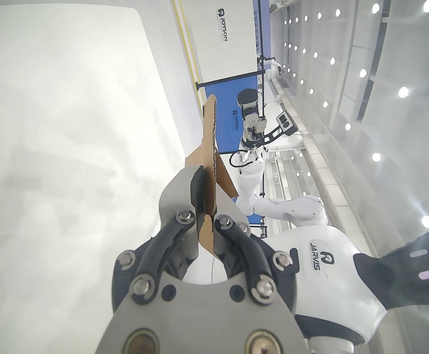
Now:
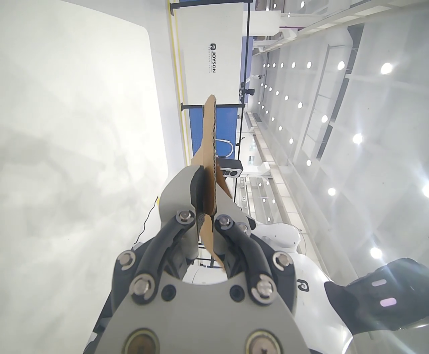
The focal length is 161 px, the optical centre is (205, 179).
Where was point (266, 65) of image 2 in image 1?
[288, 21]
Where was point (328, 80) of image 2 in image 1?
[362, 28]
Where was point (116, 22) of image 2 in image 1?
[103, 11]
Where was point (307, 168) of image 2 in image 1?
[347, 133]
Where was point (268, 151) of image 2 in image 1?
[300, 119]
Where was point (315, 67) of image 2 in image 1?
[345, 14]
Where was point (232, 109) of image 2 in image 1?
[252, 78]
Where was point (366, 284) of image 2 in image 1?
[403, 255]
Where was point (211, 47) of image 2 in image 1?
[220, 13]
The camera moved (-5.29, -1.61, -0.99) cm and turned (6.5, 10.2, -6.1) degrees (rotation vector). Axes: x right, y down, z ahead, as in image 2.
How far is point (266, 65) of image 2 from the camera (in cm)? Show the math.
In image 1: (288, 21)
Lens distortion: too large to triangulate
Depth by eye ≈ 667.2 cm
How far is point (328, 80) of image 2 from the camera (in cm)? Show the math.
In image 1: (362, 28)
Lens distortion: too large to triangulate
Depth by eye ≈ 446.6 cm
